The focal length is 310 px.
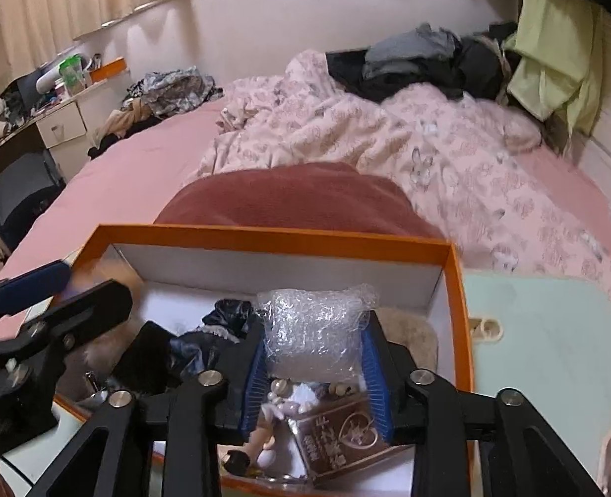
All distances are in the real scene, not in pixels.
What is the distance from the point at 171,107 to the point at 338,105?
2.981 feet

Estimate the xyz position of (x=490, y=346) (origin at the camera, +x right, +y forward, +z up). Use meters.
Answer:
(0.117, 0.161, -0.063)

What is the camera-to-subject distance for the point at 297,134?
498mm

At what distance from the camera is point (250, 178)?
29.2cm

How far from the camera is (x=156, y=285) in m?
0.213

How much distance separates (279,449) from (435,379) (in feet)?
0.331

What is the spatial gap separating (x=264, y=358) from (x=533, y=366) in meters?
0.172

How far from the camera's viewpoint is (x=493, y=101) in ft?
2.489

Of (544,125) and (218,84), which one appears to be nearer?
(544,125)

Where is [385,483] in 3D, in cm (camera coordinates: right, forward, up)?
(3.9, 11.6, -11.8)

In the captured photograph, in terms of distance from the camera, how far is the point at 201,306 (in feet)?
0.653

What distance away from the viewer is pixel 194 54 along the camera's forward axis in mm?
1012

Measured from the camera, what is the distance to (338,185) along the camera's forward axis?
277 millimetres

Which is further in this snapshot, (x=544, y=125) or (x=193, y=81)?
(x=193, y=81)

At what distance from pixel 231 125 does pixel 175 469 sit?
91.3cm

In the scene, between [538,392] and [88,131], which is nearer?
[538,392]

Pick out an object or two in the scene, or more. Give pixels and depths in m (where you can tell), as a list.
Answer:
- mint-green table (558, 346): 0.148 m
- beaded trinket (282, 389)
- heart (344, 438): 0.121 m

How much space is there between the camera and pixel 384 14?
0.829 meters
